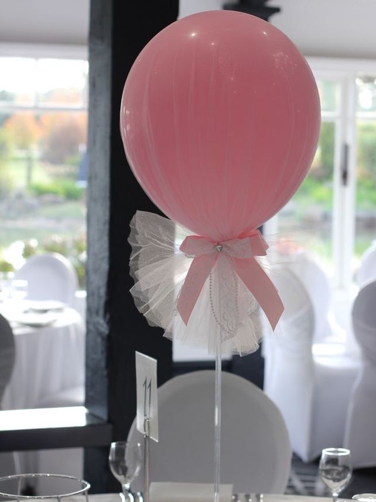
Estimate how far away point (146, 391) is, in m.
2.865
